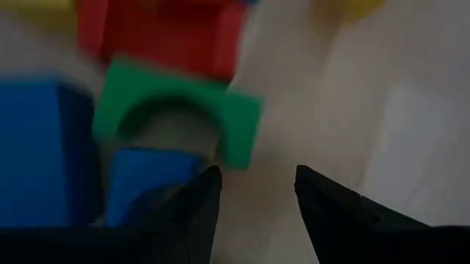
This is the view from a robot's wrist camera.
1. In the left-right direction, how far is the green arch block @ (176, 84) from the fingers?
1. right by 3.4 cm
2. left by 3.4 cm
2. left by 3.4 cm
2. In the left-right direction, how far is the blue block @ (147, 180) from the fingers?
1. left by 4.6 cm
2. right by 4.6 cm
1. left by 4.6 cm
